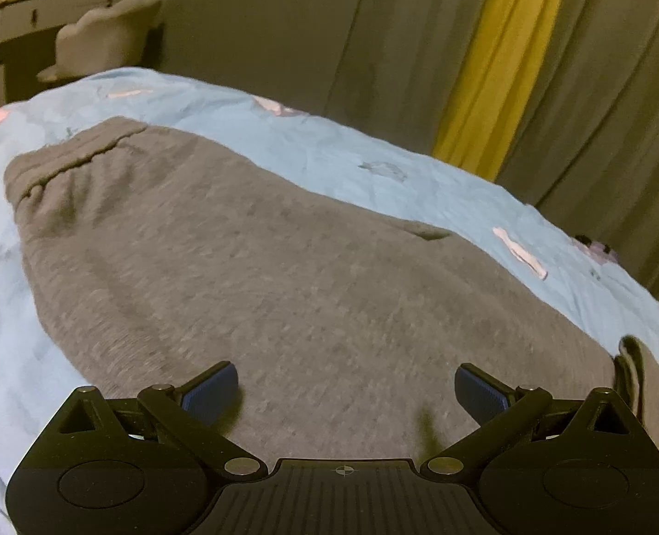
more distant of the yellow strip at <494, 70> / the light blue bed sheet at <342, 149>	the yellow strip
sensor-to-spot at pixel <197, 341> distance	6.6 inches
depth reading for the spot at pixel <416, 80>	40.0 inches
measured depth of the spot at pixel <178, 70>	51.1 inches
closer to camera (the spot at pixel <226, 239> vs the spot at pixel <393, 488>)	the spot at pixel <393, 488>
